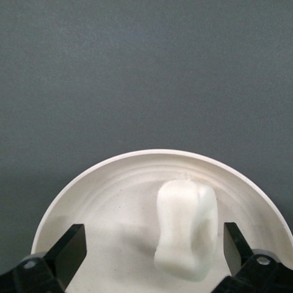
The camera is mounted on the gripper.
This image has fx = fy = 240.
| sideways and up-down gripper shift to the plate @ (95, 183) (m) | left by 0.047, up by 0.034 |
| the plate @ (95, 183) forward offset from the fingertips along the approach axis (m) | 0.019 |
